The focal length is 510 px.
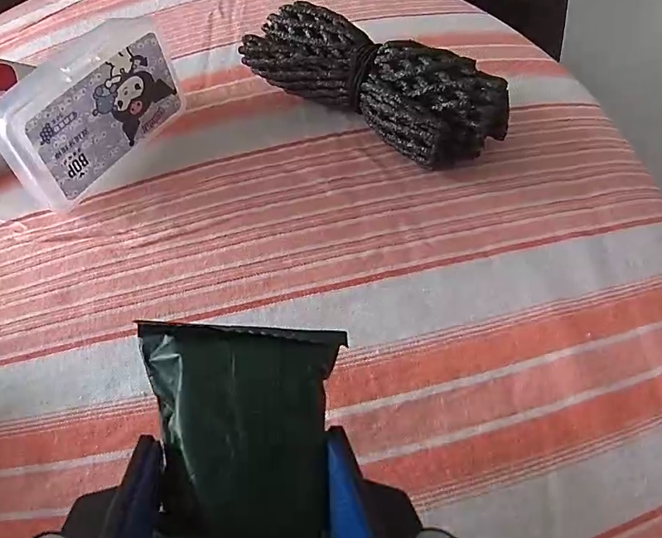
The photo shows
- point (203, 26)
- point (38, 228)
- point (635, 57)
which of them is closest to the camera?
point (38, 228)

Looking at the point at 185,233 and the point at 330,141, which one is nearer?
the point at 185,233

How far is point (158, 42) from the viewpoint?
21.6 cm

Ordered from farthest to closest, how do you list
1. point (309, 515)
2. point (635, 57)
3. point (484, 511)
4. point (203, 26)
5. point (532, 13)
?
1. point (635, 57)
2. point (532, 13)
3. point (203, 26)
4. point (484, 511)
5. point (309, 515)

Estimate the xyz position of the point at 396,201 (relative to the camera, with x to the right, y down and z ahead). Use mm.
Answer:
(28, -28, 212)

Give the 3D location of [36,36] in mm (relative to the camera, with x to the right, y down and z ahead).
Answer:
(-233, -206, 344)

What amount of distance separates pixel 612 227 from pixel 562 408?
9.2 cm

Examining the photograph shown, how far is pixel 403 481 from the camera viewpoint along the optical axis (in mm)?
147

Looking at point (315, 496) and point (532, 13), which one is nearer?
point (315, 496)

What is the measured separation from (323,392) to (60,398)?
0.11m

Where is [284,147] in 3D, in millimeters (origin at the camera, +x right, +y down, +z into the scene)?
(-20, -57, 234)

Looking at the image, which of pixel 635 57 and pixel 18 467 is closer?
pixel 18 467

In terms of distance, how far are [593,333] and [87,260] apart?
0.21 metres

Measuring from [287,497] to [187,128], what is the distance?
0.20 m

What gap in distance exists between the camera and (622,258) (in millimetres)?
194

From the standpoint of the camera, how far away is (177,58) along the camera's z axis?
0.957 feet

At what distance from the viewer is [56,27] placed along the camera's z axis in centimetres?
34.7

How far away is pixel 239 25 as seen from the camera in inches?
12.28

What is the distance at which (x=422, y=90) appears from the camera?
7.91 inches

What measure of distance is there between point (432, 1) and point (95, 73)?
0.24 m

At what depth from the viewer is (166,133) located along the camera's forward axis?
245 millimetres

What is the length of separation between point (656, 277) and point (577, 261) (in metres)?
0.04

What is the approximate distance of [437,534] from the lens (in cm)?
7.8
